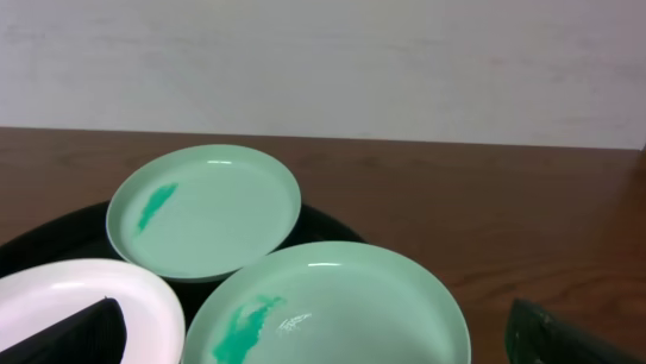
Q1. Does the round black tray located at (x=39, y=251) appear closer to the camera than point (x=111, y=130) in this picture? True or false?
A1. true

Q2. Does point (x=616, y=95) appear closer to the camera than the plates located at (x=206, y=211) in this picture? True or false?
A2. false

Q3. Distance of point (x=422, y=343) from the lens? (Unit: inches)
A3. Close to 10.4 inches.

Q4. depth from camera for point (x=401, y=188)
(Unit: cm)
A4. 47.7 centimetres, roughly.

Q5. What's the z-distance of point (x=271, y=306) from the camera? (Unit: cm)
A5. Close to 29.1 centimetres.

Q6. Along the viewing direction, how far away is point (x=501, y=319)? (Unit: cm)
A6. About 30.5 centimetres.

